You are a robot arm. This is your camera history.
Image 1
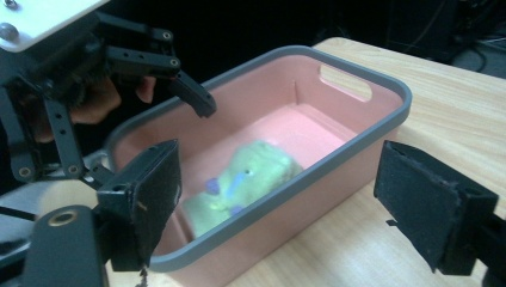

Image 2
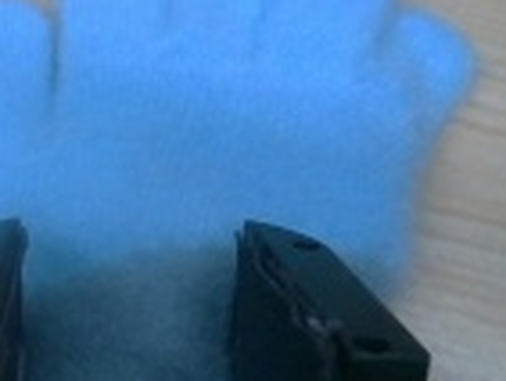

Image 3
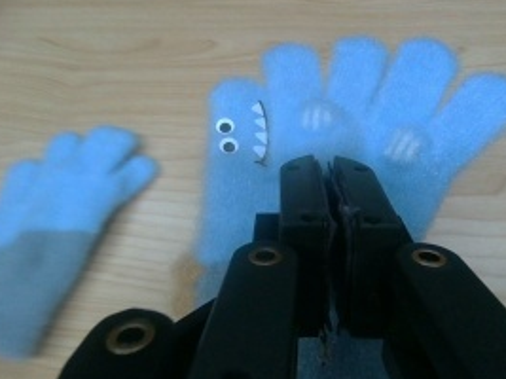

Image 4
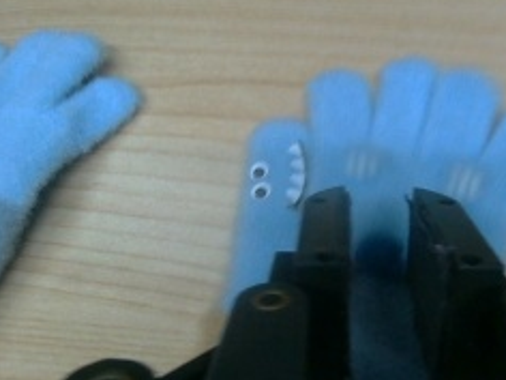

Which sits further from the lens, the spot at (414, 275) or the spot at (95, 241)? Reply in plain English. Ranking the spot at (95, 241) and the spot at (414, 275) by depth, the farther comes out as the spot at (95, 241).
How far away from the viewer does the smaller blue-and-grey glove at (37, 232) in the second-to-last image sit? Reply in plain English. The camera sees the smaller blue-and-grey glove at (37, 232) in the second-to-last image at a depth of 21.5 centimetres.
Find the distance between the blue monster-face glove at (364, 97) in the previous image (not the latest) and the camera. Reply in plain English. Seen from the camera, the blue monster-face glove at (364, 97) in the previous image (not the latest) lies at a depth of 22.4 centimetres.
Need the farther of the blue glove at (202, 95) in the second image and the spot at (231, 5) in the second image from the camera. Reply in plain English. Of the blue glove at (202, 95) in the second image and the spot at (231, 5) in the second image, the one farther from the camera is the spot at (231, 5) in the second image.
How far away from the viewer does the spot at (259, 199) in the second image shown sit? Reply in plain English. The distance from the camera to the spot at (259, 199) in the second image shown is 10.5 centimetres.
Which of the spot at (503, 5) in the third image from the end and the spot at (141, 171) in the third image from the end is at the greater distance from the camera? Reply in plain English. Of the spot at (503, 5) in the third image from the end and the spot at (141, 171) in the third image from the end, the one farther from the camera is the spot at (503, 5) in the third image from the end.
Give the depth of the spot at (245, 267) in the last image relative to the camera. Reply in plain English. The spot at (245, 267) in the last image sits 12.3 centimetres from the camera.
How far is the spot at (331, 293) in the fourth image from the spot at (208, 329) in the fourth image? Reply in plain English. The direct distance between the spot at (331, 293) in the fourth image and the spot at (208, 329) in the fourth image works out to 6.3 centimetres.
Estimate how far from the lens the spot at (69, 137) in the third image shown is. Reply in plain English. From the lens, the spot at (69, 137) in the third image shown is about 25.6 centimetres away.
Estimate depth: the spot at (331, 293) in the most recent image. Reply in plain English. The depth of the spot at (331, 293) in the most recent image is 7.2 centimetres.
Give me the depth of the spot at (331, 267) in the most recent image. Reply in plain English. The spot at (331, 267) in the most recent image appears at a camera distance of 7.1 centimetres.
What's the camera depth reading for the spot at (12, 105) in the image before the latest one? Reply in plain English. In camera coordinates, the spot at (12, 105) in the image before the latest one has a depth of 28.5 centimetres.
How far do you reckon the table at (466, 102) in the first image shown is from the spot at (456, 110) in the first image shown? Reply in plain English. The actual distance between the table at (466, 102) in the first image shown and the spot at (456, 110) in the first image shown is close to 2.1 centimetres.
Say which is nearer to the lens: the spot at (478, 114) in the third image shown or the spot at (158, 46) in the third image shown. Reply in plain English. Between the spot at (158, 46) in the third image shown and the spot at (478, 114) in the third image shown, the nearer to the camera turns out to be the spot at (478, 114) in the third image shown.
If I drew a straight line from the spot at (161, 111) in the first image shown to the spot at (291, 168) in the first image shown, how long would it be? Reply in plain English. The distance from the spot at (161, 111) in the first image shown to the spot at (291, 168) in the first image shown is 17.2 centimetres.
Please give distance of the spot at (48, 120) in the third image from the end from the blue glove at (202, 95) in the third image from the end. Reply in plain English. The distance of the spot at (48, 120) in the third image from the end from the blue glove at (202, 95) in the third image from the end is about 2.2 centimetres.
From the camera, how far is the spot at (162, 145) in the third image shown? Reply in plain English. The camera depth at the spot at (162, 145) in the third image shown is 25.0 centimetres.
